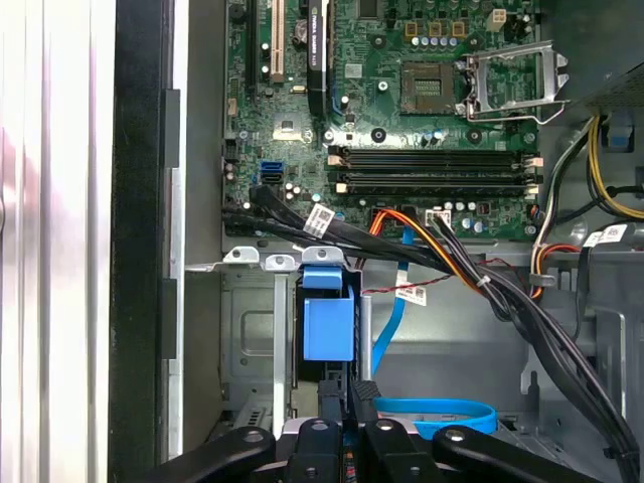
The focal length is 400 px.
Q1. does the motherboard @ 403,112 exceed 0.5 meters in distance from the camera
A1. no

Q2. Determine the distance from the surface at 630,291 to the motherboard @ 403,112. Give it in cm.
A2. roughly 19.1 centimeters

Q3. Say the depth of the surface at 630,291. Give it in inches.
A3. The camera is 8.5 inches from the surface at 630,291.

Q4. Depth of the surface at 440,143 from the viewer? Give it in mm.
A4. Looks like 310 millimeters.

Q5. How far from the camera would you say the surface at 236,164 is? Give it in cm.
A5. Around 30.9 centimeters.

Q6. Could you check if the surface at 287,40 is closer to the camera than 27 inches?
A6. yes

